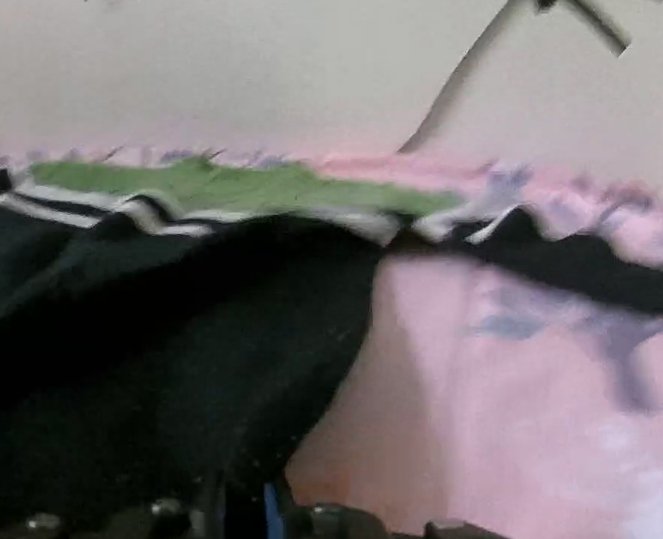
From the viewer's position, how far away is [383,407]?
245 mm

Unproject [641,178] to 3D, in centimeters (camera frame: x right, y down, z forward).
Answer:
(36.5, -11.7, 58.9)

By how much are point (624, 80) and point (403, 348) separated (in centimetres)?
47.8

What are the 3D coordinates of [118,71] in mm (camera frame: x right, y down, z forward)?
(-266, -267, 672)

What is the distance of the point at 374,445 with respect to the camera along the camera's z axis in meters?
0.223

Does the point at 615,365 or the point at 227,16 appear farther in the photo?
the point at 227,16

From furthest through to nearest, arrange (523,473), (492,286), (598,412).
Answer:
(492,286)
(598,412)
(523,473)

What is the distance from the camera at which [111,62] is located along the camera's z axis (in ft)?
2.194

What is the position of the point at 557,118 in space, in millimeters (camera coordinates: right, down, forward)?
(257, -175, 592)

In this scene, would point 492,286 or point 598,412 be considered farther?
point 492,286

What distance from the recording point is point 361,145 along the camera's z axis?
25.76 inches

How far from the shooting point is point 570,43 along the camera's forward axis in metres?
0.555

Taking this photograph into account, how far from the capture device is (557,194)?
1.963 ft

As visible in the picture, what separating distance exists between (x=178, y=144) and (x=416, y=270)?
437 millimetres

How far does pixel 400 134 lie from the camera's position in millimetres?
641

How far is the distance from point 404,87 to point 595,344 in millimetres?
407

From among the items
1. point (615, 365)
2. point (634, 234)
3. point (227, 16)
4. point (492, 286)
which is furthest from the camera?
point (227, 16)

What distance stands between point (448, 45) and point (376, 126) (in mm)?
129

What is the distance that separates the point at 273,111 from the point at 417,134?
17.0cm

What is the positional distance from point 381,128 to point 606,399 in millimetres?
457

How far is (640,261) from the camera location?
448 mm

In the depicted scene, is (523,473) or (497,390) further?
(497,390)

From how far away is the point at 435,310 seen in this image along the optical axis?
328 mm
